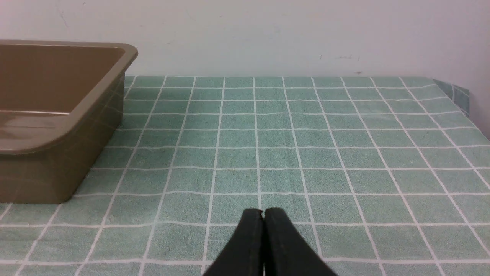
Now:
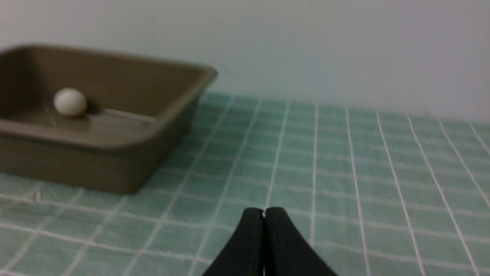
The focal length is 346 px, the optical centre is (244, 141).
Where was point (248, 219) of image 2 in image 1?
on the gripper
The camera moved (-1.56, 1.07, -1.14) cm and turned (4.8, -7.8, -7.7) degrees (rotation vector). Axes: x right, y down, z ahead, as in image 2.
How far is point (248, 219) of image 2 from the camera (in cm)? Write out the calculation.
Match in image 1: it moves with the camera, so can't triangulate
Estimated depth ≈ 10.7 cm
